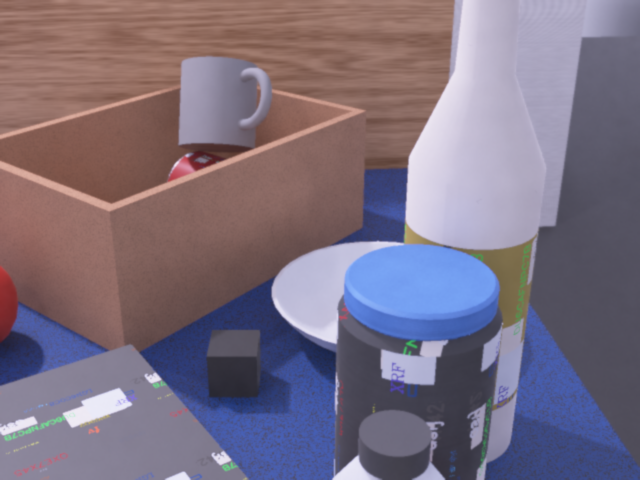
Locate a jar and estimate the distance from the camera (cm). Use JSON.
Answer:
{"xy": [419, 351], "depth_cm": 39.2}

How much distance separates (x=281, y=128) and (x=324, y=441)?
1.288 ft

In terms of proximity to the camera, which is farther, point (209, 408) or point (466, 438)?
point (209, 408)

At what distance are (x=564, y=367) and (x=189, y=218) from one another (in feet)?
0.984

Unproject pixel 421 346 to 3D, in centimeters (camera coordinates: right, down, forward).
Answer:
(4.7, 5.0, 39.2)

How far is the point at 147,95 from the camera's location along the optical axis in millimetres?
825

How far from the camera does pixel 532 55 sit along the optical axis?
236.6 centimetres

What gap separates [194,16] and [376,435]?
0.664m

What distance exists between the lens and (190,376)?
0.604 metres

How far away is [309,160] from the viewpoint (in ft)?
2.410

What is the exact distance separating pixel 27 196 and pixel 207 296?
158 mm

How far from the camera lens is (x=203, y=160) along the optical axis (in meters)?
0.786

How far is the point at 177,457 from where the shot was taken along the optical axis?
0.488m

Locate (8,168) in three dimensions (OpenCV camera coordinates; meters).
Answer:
(-0.239, -0.055, 0.643)

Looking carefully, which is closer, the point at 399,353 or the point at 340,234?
the point at 399,353

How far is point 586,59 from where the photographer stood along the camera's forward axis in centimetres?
458.5

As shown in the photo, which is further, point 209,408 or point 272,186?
point 272,186

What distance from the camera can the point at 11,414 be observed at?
1.715 ft
